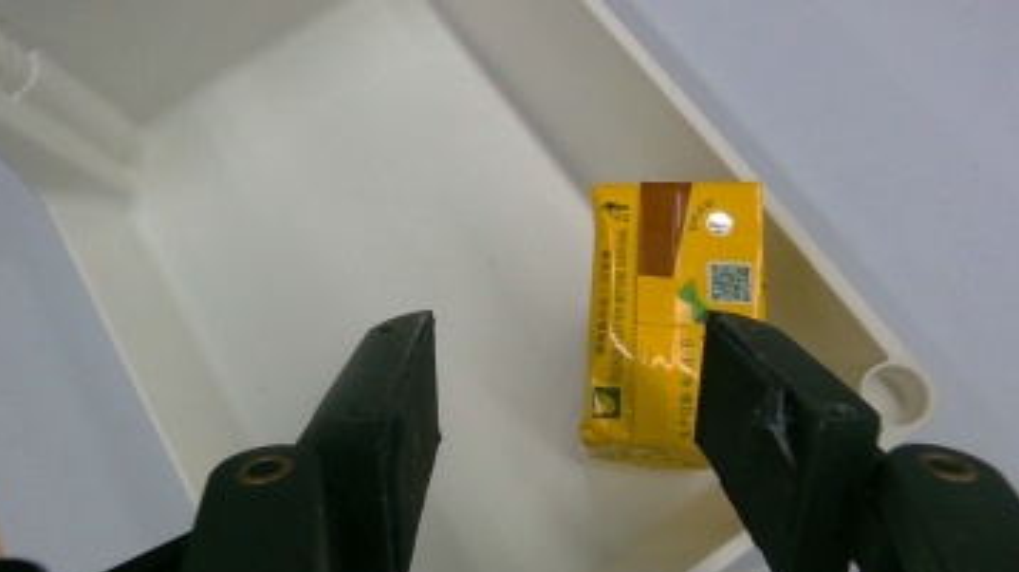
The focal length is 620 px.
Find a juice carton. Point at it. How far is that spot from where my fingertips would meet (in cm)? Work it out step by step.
Where the fingertips would meet: at (582, 377), depth ≈ 11.2 cm
Juice carton: at (673, 320), depth ≈ 13.5 cm
Forward = object depth − fingertip depth = 13.5 − 11.2 = 2.3 cm
Right of the fingertips ≈ 2.2 cm
Down from the fingertips ≈ -1.1 cm
Straight-line distance = √(forward² + right² + down²) = √(2.3² + 2.2² + (-1.1)²) = 3.4 cm
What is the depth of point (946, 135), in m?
0.252
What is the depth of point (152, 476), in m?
0.249
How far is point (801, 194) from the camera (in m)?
0.252
